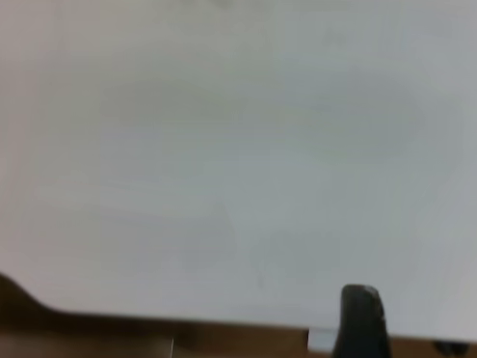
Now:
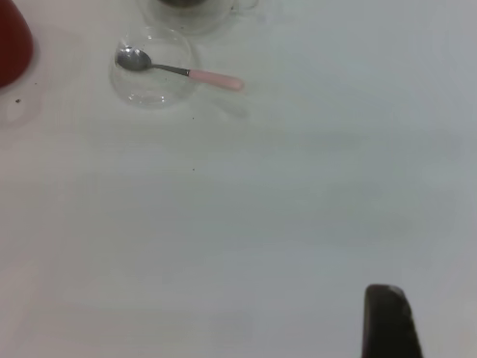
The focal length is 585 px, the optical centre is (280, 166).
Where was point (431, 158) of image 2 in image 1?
[427, 62]
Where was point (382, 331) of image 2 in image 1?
on the gripper
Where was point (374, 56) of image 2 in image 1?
out of view
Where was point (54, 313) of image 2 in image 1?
[20, 209]
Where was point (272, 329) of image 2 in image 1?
[248, 235]
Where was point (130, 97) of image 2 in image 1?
out of view
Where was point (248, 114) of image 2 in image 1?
[231, 1]
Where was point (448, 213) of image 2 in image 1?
[439, 123]
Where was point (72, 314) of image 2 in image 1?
[40, 211]
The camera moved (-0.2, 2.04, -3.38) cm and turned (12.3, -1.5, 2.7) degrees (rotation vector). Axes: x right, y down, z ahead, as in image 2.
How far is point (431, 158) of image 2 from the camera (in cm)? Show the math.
Match in image 1: (427, 62)
Lens distortion: small
Corrected for the turn = (427, 62) rotated by (-12.3, 1.5, -2.7) degrees = (439, 181)
Disparity in y = 181 - 158 = 23 px
Pixels from centre = 181 - 166 = 15 px
Depth = (focal length · move down - pixels from centre · move ahead) / disparity = (585 · 2.04 - 15 · (-3.38)) / 23 = (1193.4 - (-50.7)) / 23 = 1244.1 / 23 = 54.1 cm
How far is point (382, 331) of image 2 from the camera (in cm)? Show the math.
Match in image 1: it moves with the camera, so can't triangulate
Depth by eye ≈ 10.2 cm
